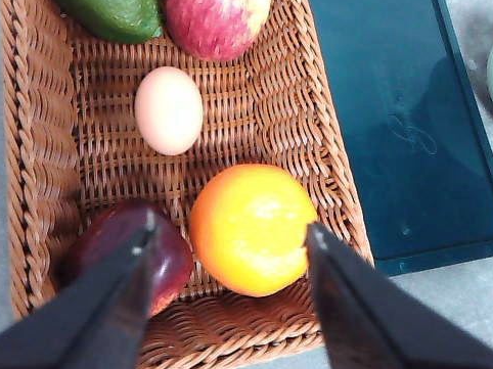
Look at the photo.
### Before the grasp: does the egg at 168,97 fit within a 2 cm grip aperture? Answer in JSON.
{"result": false}

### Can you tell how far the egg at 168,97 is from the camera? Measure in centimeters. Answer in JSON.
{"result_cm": 28.9}

